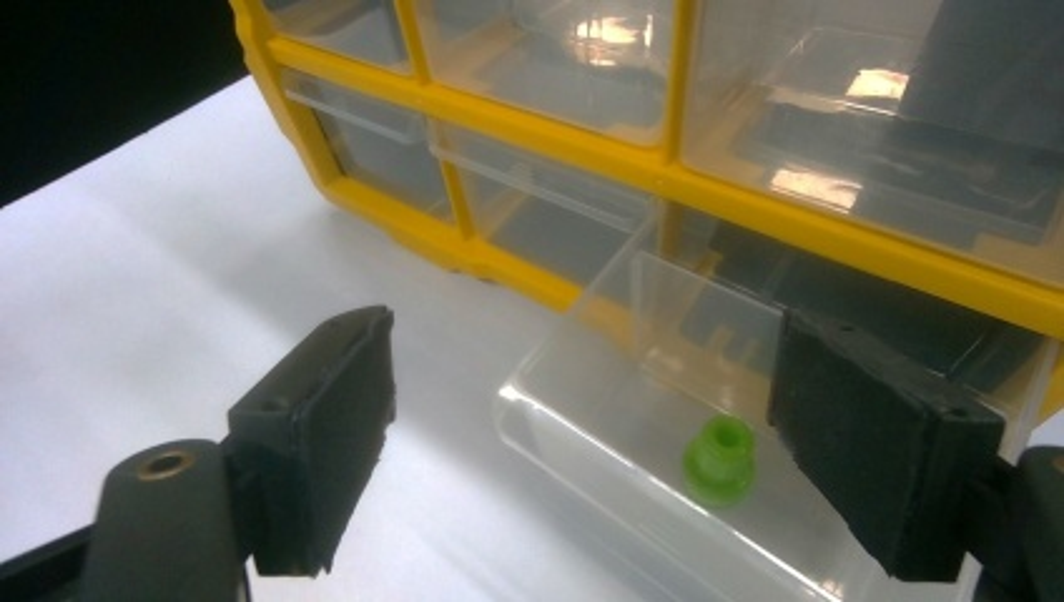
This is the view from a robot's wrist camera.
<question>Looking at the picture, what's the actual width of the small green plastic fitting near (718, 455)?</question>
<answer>2.5 centimeters</answer>
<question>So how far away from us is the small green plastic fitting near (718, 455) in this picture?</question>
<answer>18.6 centimeters</answer>
